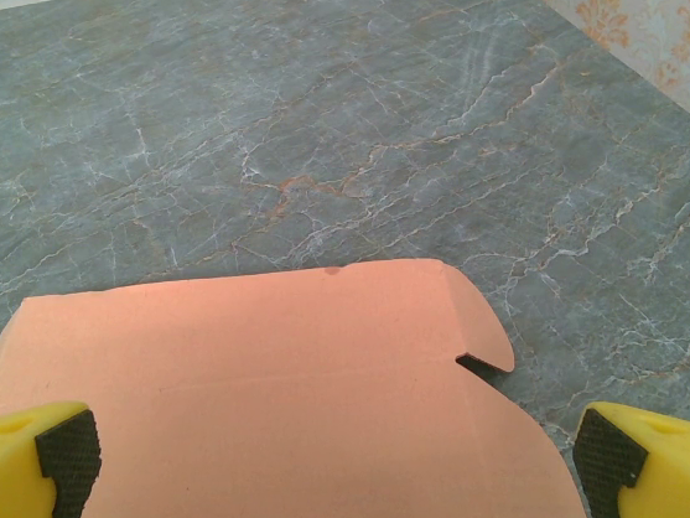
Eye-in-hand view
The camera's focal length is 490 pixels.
Need to know if the surface at 688,135 is further from the camera than the orange die-cut paper box blank seen at 255,383. (Y/N)
Answer: Y
What's the distance between the surface at 540,46 and the orange die-cut paper box blank seen at 255,383? In centimetres, please.
Answer: 26.3
Guess how far the surface at 306,386 is from the lens. In centimetres, please.
Answer: 15.1
Which sits further from the lens, the surface at 475,285 or the surface at 39,115?
Answer: surface at 39,115
How far is the surface at 212,399 away from the surface at 306,386? In centimetres, please.
Answer: 2.9
Depth-wise, the surface at 540,46 or the surface at 212,399: which comes first?
Answer: surface at 212,399
depth of the surface at 93,27
In centimetres, please.
Answer: 32.7
